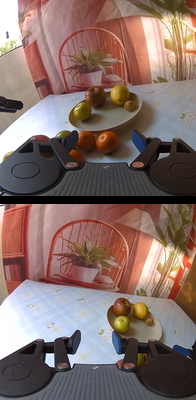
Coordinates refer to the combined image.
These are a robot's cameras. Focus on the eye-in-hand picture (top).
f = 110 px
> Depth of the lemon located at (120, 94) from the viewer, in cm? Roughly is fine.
Close to 29 cm.
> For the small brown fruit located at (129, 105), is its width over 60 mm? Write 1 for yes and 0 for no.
0
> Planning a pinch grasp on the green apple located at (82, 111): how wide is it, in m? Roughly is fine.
The green apple located at (82, 111): about 0.05 m.
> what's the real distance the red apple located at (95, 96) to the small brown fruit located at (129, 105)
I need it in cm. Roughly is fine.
About 10 cm.
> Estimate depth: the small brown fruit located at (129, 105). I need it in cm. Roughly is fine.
27 cm from the camera.
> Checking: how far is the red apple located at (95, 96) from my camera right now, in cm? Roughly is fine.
The camera is 32 cm from the red apple located at (95, 96).
